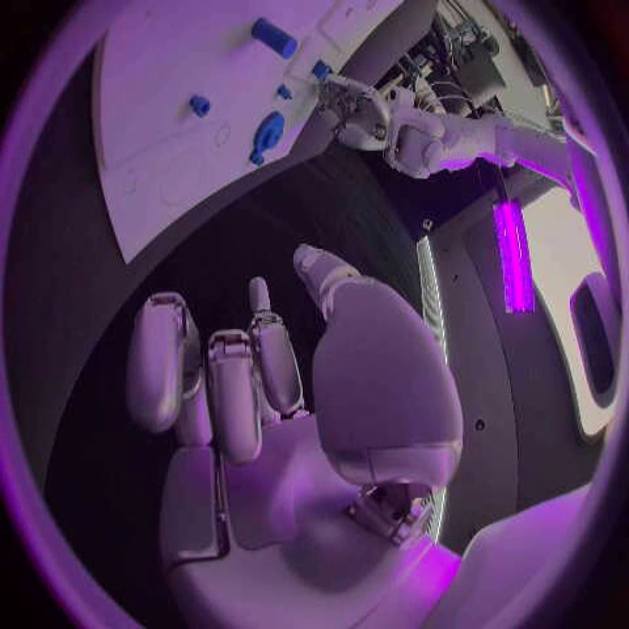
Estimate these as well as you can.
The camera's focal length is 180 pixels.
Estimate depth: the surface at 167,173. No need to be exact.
Its depth is about 121 mm.

